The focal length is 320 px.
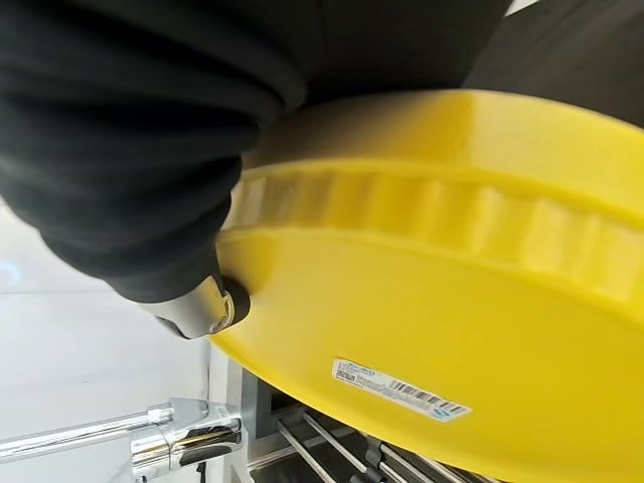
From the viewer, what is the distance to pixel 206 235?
65 mm

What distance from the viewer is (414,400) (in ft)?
0.47

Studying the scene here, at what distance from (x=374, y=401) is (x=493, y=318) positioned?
0.09m

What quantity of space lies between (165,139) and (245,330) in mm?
115

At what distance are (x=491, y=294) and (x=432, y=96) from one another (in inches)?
1.91

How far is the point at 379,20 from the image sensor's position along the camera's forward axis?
0.06 metres

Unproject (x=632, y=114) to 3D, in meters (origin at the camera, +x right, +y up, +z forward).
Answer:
(0.147, 0.065, 0.141)

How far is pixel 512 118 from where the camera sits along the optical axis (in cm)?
5.5

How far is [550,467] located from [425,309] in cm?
11.5

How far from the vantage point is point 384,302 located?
0.10 m

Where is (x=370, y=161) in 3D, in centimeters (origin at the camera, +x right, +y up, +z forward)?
(1.2, 1.8, 6.1)

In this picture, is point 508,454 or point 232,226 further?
point 508,454

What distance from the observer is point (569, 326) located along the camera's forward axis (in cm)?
7.8

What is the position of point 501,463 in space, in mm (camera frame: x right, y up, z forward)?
(93, -99, 152)

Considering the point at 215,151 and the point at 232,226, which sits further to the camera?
the point at 232,226

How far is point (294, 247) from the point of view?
0.306 feet

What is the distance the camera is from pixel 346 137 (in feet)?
0.21

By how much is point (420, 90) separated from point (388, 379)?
0.372 feet

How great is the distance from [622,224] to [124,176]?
0.08 meters

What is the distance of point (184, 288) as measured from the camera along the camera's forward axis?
0.07m

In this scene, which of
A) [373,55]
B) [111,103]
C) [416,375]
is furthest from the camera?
[416,375]

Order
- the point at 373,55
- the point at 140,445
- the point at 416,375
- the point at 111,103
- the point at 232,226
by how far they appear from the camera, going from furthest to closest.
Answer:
the point at 140,445 → the point at 416,375 → the point at 232,226 → the point at 373,55 → the point at 111,103
